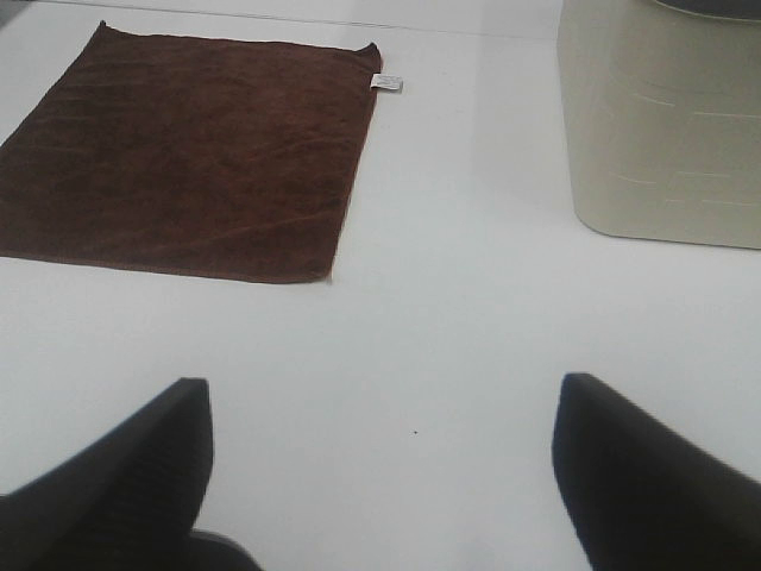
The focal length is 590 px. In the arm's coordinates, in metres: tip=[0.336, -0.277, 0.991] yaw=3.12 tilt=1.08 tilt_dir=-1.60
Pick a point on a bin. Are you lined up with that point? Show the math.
Bin: pixel (666, 131)
Going straight down, the gripper lands: below the image
Gap right in the image ~ 0.183 m
Gap up in the image ~ 0.250 m
Image right, in the arm's axes = (cos(yaw), sin(yaw)) = (cos(3.12), sin(3.12)) = (-1.000, 0.022)
Image up, in the arm's axes = (-sin(yaw), cos(yaw)) = (-0.022, -1.000)
Move = gap right * image right + gap up * image up = 0.183 * (-1.000, 0.022) + 0.250 * (-0.022, -1.000) = (-0.189, -0.246) m
New position = tip + move = (0.336, -0.277) + (-0.189, -0.246) = (0.147, -0.523) m
Length of the move = sqrt((-0.189)**2 + (-0.246)**2) = 0.310 m
Lined up (within 0.02 m)? 0.310 >= 0.02, so no
